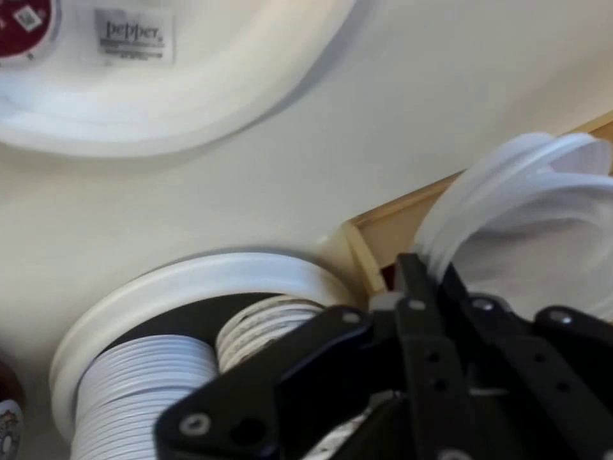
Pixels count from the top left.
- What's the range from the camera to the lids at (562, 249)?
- Around 175 mm.
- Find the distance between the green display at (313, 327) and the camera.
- I'd need a view that shows the green display, and this one doesn't.
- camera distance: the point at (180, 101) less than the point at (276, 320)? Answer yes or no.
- Yes
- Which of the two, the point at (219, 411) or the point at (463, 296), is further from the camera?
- The point at (463, 296) is further away.
